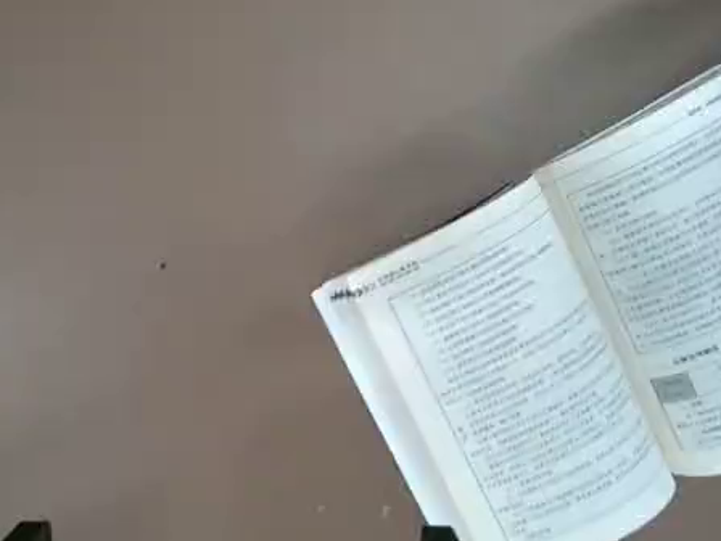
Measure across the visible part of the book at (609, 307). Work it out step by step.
Physical size ≈ 24.0 cm
Endpoints: (537, 169), (698, 475)
Apparent size = √((698 - 537)² + (475 - 169)²) = 346 px
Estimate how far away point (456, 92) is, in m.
0.399
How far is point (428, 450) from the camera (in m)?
0.409
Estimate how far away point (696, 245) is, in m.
0.397
